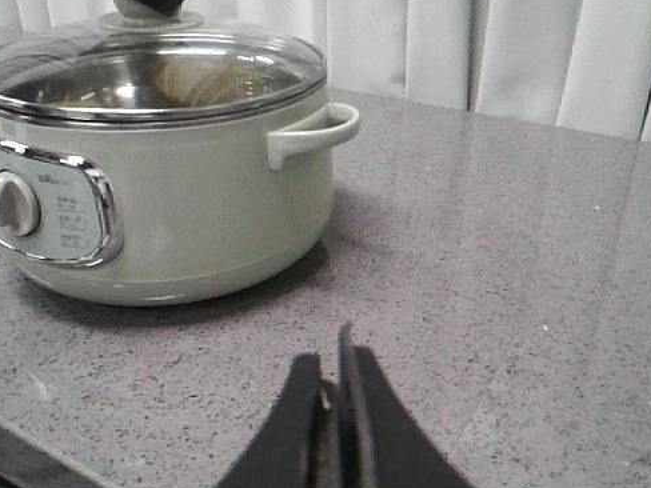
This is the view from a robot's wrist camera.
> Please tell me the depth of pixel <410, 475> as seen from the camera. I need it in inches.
3.0
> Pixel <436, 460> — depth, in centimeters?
8.0
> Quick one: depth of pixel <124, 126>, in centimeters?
35.5
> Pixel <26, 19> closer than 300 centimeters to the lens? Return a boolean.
True
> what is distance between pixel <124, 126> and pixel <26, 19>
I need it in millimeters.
977
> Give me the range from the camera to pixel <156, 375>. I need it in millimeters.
382
